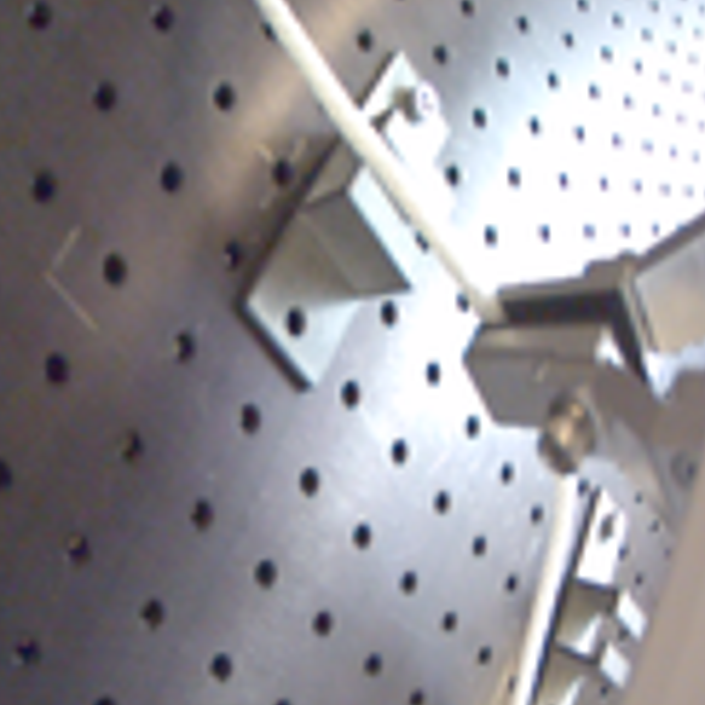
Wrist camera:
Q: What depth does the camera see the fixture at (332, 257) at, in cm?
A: Looks like 17.5 cm.
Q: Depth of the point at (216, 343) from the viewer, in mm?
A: The depth is 160 mm.
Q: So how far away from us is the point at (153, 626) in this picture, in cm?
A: It's 15.0 cm away.
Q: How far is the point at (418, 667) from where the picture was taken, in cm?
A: Estimated at 20.1 cm.
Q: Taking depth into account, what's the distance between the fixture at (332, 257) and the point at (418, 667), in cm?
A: Straight line: 11.1 cm.
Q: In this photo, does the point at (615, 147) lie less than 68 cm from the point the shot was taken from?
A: Yes
